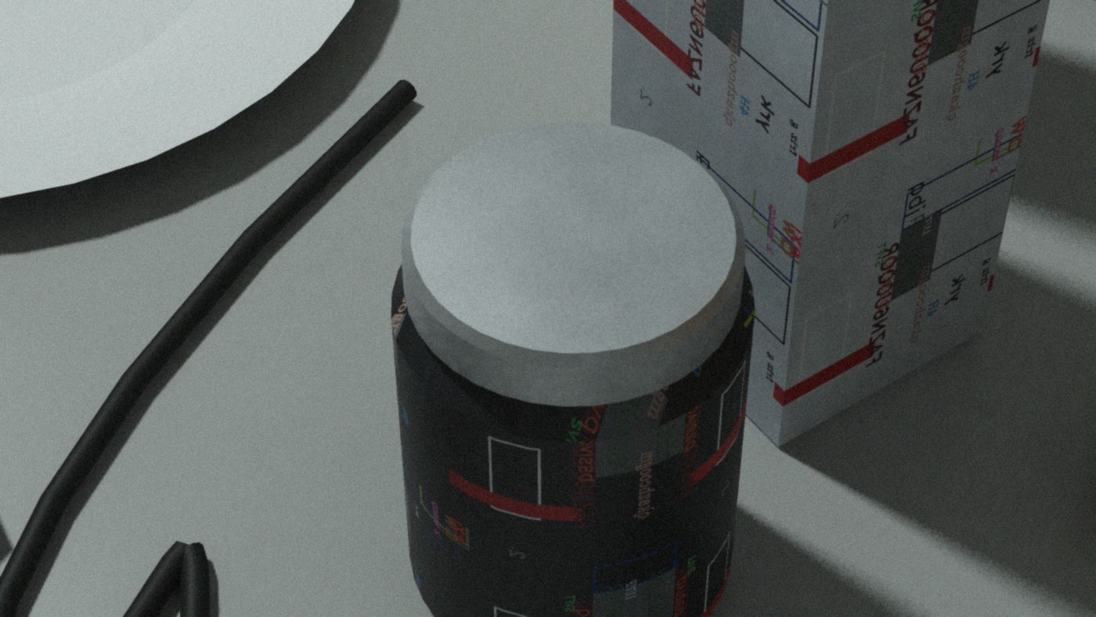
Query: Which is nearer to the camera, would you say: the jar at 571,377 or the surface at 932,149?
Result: The jar at 571,377
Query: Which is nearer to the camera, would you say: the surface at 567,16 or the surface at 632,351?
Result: The surface at 632,351
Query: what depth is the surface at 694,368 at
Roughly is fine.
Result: Around 44 cm
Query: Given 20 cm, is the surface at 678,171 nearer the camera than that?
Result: No
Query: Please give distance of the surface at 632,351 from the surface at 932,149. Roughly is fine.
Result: Around 11 cm
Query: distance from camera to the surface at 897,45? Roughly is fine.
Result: Around 47 cm
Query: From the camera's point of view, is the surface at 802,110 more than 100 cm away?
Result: No
